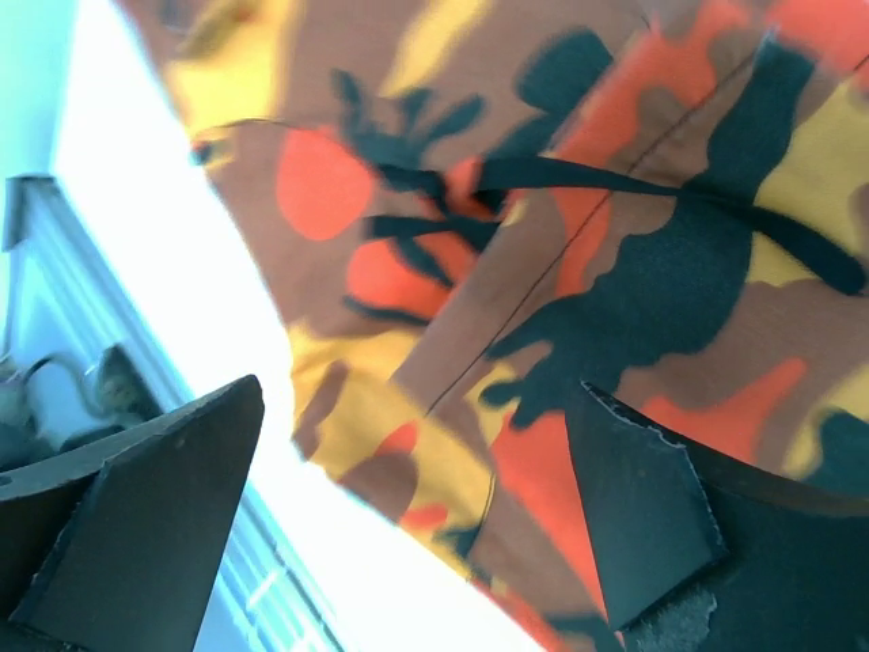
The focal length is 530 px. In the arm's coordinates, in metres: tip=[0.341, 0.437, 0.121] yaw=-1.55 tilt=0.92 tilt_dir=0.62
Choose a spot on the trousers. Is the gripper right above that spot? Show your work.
Trousers: at (613, 205)
Spot straight below the gripper: (531, 351)
Error right in the picture ≈ 0.028 m
Error up in the picture ≈ 0.054 m
Picture right, in the arm's axes = (cos(yaw), sin(yaw)) = (cos(-1.55), sin(-1.55)) = (0.021, -1.000)
Picture up, in the arm's axes = (-sin(yaw), cos(yaw)) = (1.000, 0.021)
Move = error right × picture right + error up × picture up = 0.028 × (0.021, -1.000) + 0.054 × (1.000, 0.021) = (0.055, -0.027) m
Goal = tip + move = (0.341, 0.437) + (0.055, -0.027) = (0.396, 0.410) m
Distance to move = √(0.055² + (-0.027)²) = 0.061 m
Lined up (within 0.02 m)? 0.061 ≥ 0.02, so no
